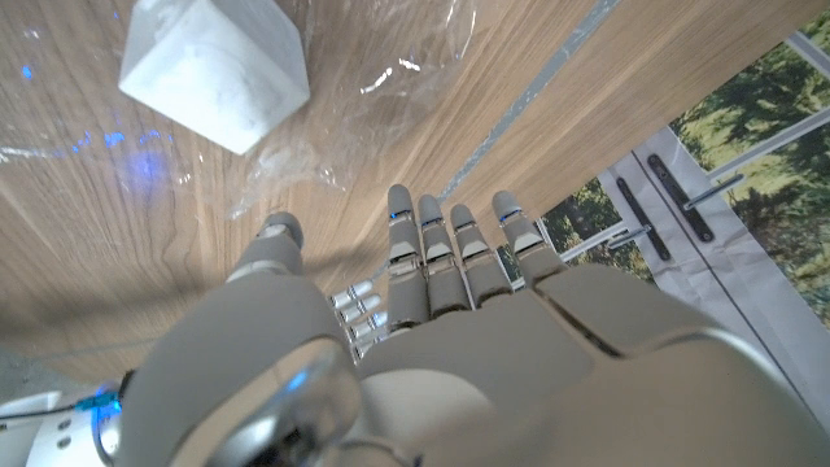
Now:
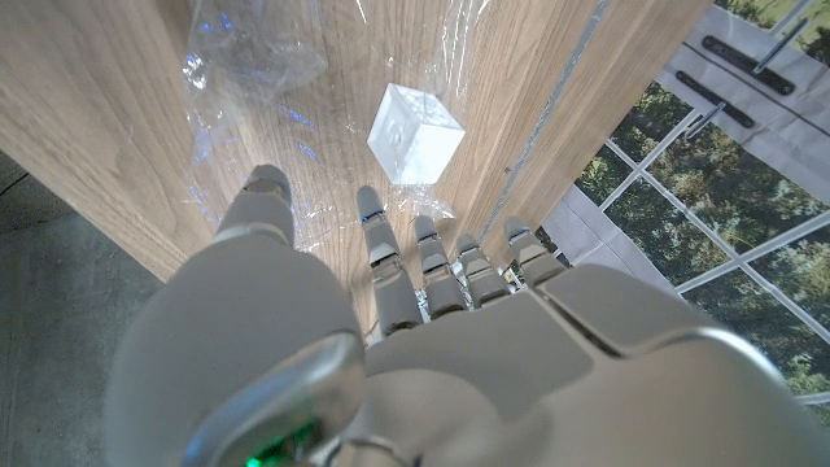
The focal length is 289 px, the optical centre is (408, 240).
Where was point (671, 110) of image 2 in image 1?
[602, 214]
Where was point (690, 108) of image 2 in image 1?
[619, 219]
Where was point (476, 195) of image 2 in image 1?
[379, 214]
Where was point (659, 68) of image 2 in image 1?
[604, 166]
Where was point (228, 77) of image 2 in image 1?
out of view
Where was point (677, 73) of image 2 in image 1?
[618, 179]
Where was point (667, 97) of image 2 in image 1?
[603, 199]
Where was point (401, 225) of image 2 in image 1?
[254, 207]
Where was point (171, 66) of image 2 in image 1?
out of view
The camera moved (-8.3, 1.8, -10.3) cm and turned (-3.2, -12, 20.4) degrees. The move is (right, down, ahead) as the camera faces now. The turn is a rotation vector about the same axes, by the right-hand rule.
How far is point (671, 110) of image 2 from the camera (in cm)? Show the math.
Same point in image 1: (602, 214)
Lens distortion: small, but non-square pixels can throw off triangulation
Depth by eye ≈ 47.8 cm
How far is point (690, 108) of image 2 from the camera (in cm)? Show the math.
Same point in image 1: (619, 219)
Lens distortion: small, but non-square pixels can throw off triangulation
Depth by eye ≈ 45.6 cm
